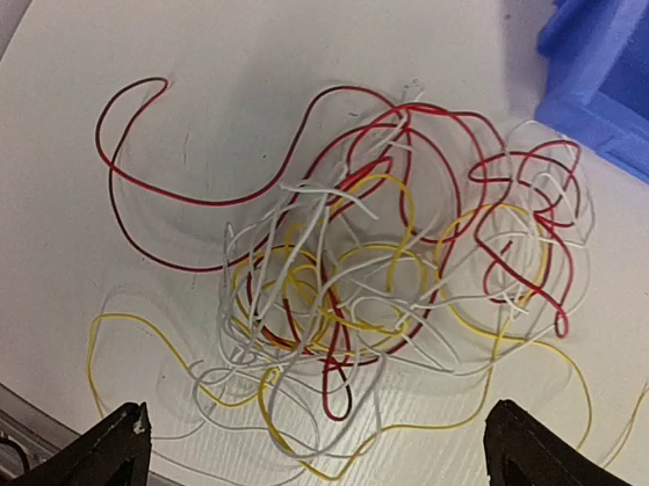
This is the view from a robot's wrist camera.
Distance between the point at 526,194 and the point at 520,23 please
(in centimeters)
11.4

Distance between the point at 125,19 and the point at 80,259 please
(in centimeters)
16.0

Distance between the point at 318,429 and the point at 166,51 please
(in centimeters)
23.8

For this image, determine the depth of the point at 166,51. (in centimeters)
20.9

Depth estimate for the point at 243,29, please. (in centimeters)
20.9

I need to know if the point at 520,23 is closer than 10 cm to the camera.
Nope.

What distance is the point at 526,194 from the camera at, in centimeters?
20.3

